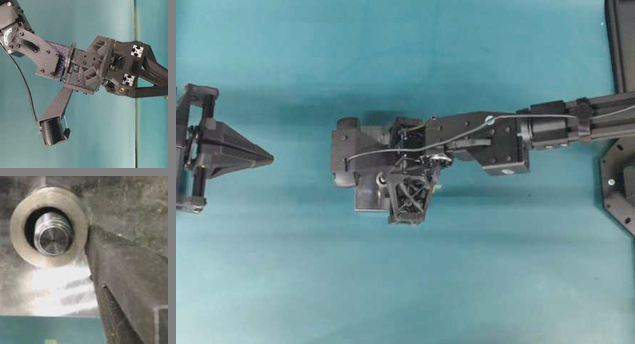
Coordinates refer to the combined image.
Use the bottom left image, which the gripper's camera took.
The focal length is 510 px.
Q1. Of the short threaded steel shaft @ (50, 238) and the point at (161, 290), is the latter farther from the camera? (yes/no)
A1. No.

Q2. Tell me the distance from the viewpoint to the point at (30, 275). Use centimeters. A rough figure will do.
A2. 21 cm.

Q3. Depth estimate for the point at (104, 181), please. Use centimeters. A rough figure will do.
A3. 20 cm.

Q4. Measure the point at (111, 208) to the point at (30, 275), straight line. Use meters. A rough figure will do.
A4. 0.04 m.

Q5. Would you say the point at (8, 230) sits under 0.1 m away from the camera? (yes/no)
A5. No.

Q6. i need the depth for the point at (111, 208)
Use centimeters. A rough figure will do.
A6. 21 cm.

